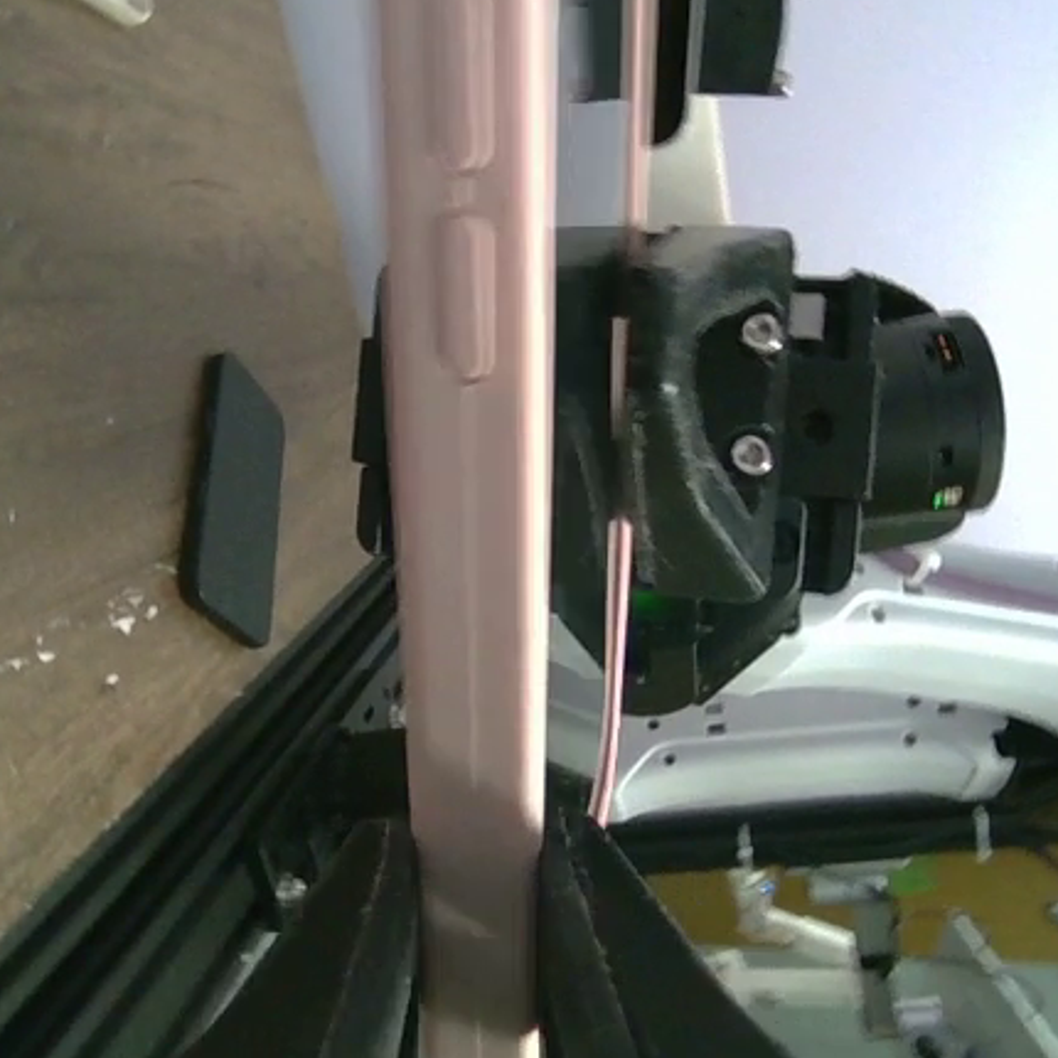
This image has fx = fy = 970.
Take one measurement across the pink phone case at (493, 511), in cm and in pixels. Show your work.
True size ≈ 1.2 cm
Edges: (394, 511), (549, 511)
Size in pixels = 549 - 394 = 155 px
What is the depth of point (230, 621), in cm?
46.1
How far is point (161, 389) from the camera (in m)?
0.450
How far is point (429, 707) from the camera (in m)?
0.080
